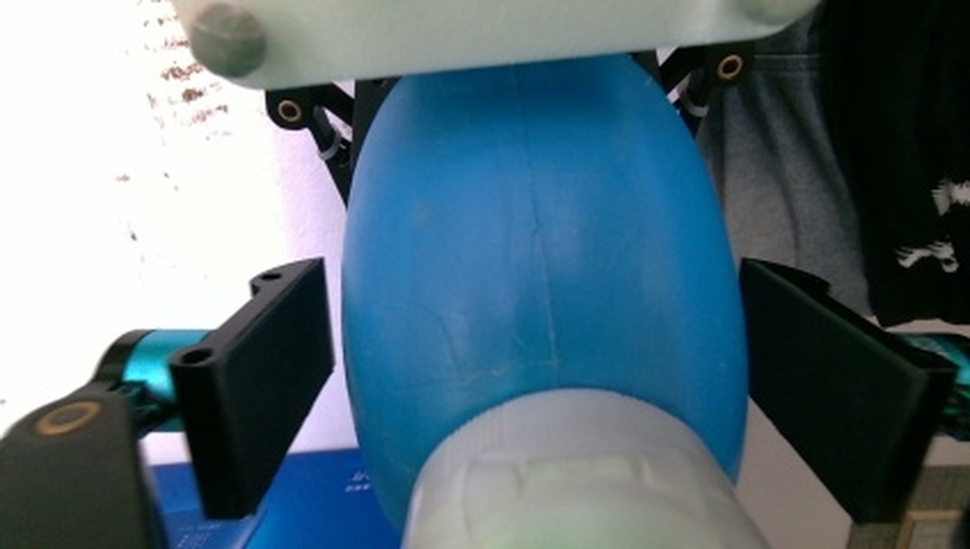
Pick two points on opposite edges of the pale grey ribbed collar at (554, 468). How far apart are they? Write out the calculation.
Physical size ≈ 3.6 cm
Edges: (424, 468), (719, 468)
Size in pixels = 719 − 424 = 295 px
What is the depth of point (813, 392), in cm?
8.3
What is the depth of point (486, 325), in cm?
6.8
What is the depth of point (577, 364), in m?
0.069
